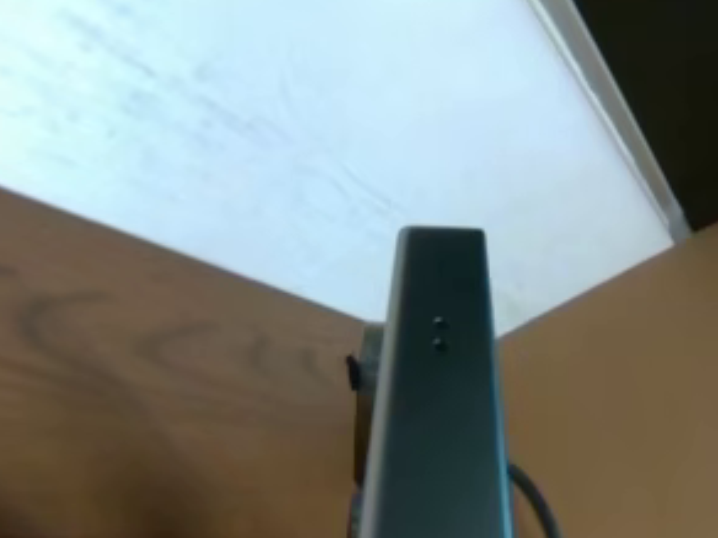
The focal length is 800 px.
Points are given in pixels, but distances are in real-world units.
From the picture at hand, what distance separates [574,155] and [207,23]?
42.5 centimetres

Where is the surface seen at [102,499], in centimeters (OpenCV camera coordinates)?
(-15.9, 14.4, 49.9)

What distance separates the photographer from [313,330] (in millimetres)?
857

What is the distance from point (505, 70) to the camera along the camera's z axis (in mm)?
639

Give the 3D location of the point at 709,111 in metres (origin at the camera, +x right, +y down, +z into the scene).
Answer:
(0.433, -0.194, 0.971)

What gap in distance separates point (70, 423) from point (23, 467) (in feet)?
0.167

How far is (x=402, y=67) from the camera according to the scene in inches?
23.42

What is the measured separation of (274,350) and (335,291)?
14.2 cm

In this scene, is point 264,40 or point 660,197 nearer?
point 264,40

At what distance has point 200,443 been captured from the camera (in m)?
0.607

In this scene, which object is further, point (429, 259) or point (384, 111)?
point (384, 111)

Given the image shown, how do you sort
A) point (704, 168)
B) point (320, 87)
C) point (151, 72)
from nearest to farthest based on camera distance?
point (151, 72) → point (320, 87) → point (704, 168)

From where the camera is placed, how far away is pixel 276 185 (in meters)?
0.675

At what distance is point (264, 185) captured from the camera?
670 millimetres

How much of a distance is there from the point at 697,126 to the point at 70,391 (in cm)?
80.9

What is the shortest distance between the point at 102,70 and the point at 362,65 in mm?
176

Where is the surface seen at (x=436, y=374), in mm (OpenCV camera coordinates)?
(9, 13, 95)

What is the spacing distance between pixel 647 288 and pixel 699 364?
5.07 inches

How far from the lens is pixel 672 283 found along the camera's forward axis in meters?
1.079

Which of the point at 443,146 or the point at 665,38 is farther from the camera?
the point at 665,38

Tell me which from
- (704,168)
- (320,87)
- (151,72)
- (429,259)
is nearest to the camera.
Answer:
(429,259)

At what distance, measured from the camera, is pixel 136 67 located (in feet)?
1.690

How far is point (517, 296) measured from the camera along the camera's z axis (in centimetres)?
107.9
